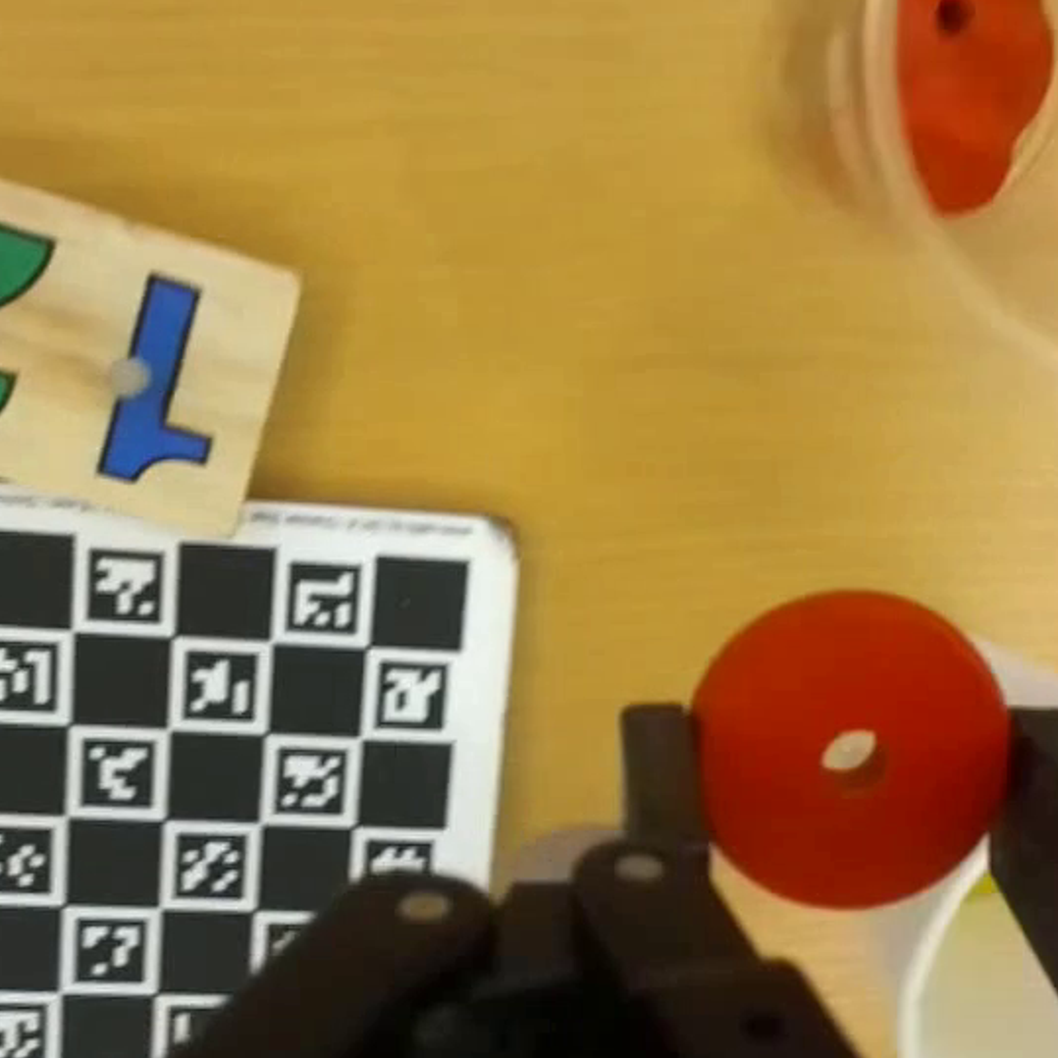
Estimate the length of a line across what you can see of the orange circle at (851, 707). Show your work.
True size ≈ 3.6 cm
Edge pixels: (840, 592), (871, 908)
Size in pixels = √((871 − 840)² + (908 − 592)²) = 318 px
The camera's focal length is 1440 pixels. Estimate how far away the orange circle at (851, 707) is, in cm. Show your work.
Distance from the camera = focal length × true size ÷ size in pixels = 1440 × 3.6 ÷ 318 = 16.3 cm
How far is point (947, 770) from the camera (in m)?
0.157
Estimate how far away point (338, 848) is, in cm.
31.2
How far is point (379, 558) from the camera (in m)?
0.300
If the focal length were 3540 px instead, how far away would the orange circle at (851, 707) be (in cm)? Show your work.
Distance from the camera = focal length × true size ÷ size in pixels = 3540 × 3.6 ÷ 318 = 40.1 cm
